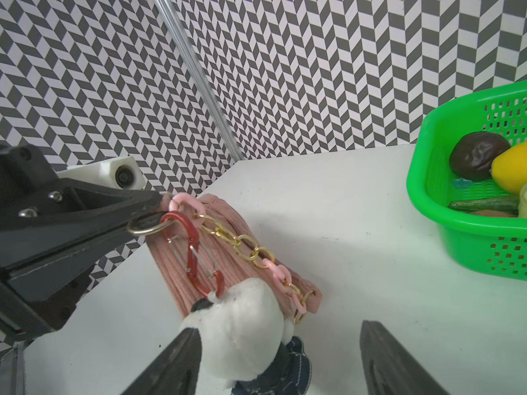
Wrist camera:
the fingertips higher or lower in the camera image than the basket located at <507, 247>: lower
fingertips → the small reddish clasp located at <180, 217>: 7.7 centimetres
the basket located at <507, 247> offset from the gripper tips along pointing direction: 8.8 centimetres
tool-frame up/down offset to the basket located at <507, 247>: down 2.2 centimetres
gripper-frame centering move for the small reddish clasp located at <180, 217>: left 5.1 centimetres, up 2.2 centimetres
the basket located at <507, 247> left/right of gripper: right
